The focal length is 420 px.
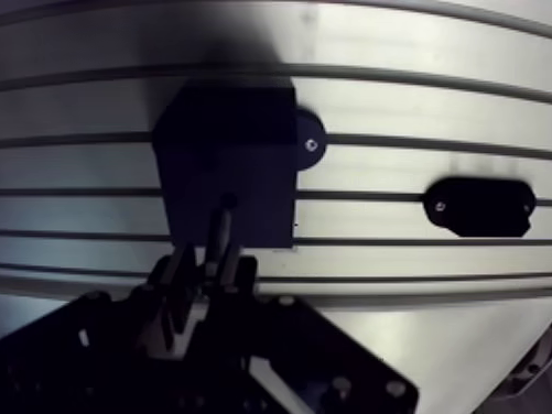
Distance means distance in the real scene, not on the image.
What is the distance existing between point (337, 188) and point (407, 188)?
55 mm

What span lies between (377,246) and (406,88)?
0.15 meters

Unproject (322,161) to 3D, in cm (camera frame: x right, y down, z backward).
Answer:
(3.3, -3.3, -30.0)

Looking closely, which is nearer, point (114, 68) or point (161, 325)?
point (161, 325)

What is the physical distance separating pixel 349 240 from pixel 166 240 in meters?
0.16

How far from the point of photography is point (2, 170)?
301 millimetres

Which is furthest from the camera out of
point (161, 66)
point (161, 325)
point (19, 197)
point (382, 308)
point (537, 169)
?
point (382, 308)

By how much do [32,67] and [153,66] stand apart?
8.9 cm

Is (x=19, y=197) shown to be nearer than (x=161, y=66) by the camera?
No

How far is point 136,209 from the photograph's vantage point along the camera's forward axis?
1.081 feet

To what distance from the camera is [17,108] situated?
26.6cm

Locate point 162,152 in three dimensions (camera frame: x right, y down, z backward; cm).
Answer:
(-5.9, -2.8, -21.2)

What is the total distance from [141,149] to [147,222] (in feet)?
0.24

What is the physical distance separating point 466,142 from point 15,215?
0.39 meters

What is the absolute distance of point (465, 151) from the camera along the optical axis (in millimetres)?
293

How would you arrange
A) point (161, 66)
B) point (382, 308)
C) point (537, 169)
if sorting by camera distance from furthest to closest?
point (382, 308) → point (537, 169) → point (161, 66)

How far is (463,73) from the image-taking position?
0.25 m

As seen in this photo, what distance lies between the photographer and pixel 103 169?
0.30 m

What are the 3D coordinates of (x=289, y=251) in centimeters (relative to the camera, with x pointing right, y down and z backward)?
(1.1, 3.8, -36.0)

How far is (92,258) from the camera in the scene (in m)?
0.37

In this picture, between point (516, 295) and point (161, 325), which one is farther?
point (516, 295)

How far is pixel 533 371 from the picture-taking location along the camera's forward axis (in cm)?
48.4

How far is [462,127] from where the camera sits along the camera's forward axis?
277 millimetres
